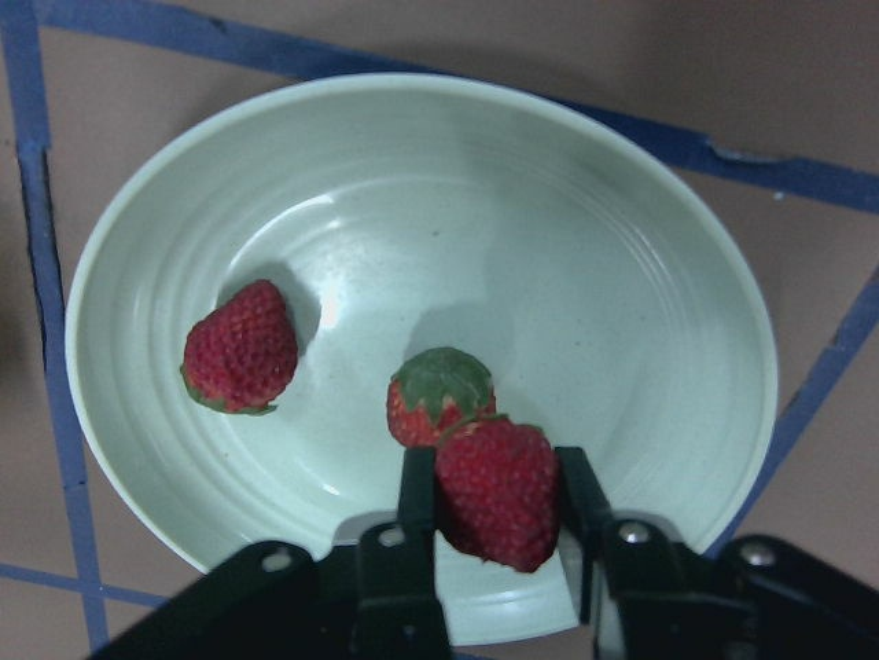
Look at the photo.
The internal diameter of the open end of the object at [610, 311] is 0.181 metres.
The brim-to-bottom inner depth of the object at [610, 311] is 0.021 metres.
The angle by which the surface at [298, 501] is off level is 12 degrees.
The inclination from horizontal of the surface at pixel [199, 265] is 26 degrees.
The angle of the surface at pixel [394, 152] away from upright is 62 degrees.
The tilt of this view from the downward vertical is 33 degrees.
